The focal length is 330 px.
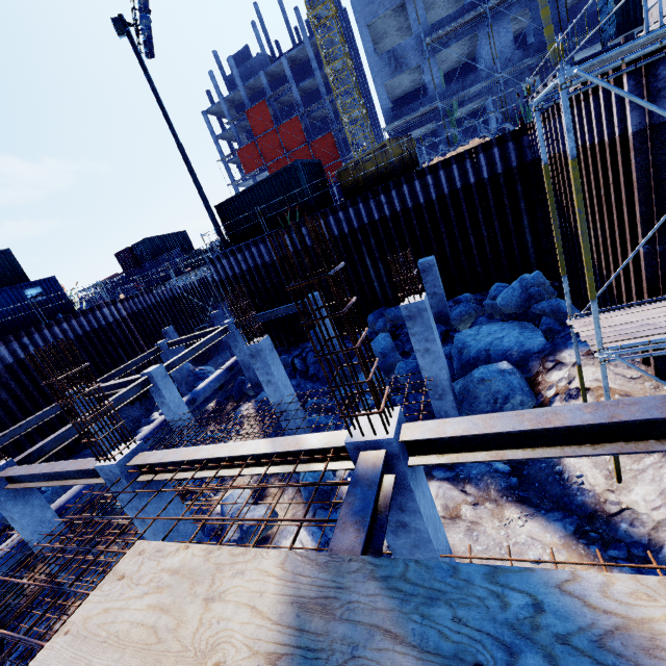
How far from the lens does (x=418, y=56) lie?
24.5 m

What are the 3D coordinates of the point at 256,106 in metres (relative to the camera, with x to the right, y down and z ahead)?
(-11.49, -34.01, 50.03)

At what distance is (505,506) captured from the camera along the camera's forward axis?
6832mm

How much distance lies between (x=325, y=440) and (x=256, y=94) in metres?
66.3

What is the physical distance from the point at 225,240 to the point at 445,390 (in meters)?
14.7

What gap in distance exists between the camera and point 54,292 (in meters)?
20.8

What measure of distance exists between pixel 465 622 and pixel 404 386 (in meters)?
9.58

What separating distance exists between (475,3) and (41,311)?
33356 millimetres

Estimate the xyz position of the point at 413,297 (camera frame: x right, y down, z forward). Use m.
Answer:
(1.97, -0.88, 8.14)

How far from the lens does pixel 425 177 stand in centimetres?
1362

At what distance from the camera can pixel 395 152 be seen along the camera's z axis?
47.5ft

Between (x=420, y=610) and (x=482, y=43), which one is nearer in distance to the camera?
(x=420, y=610)

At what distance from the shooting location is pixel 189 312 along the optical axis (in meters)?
31.9

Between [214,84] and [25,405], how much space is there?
56.0 metres

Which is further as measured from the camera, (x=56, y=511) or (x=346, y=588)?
(x=56, y=511)

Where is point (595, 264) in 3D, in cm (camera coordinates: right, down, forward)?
(705, -183, 894)

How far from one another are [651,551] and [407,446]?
4391 mm

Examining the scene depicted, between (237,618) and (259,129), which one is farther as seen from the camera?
(259,129)

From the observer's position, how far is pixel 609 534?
550cm

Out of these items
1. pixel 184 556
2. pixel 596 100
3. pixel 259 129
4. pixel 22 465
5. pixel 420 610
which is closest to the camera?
pixel 420 610

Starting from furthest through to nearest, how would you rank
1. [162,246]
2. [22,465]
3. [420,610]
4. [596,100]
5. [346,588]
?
[162,246] > [22,465] > [596,100] > [346,588] > [420,610]

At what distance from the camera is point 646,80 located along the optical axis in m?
5.18

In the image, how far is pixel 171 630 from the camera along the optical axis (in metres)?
2.66
